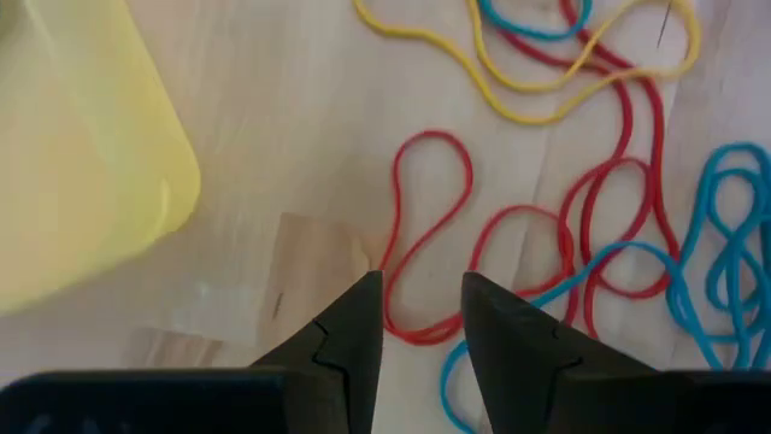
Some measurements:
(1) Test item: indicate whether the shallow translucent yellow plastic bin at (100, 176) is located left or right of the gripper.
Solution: left
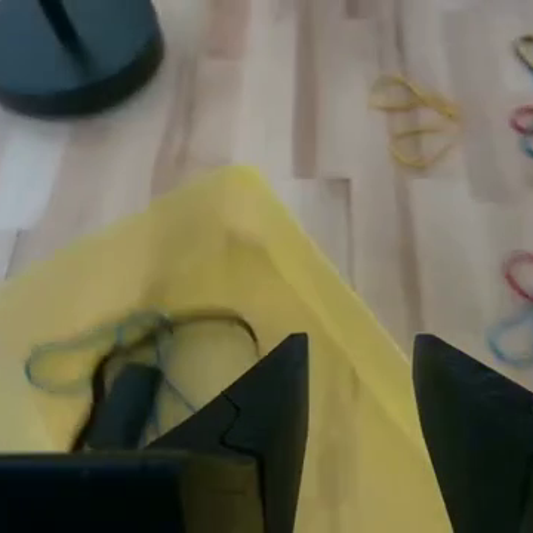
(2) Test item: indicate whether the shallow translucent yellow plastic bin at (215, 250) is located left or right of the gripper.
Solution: left
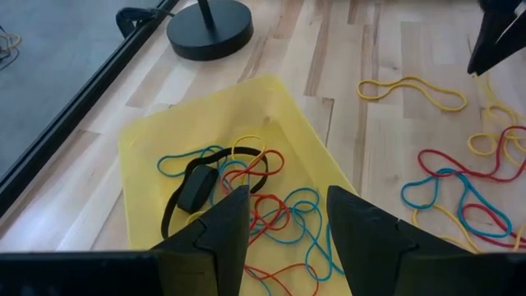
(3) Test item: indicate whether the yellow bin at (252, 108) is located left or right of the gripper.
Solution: left
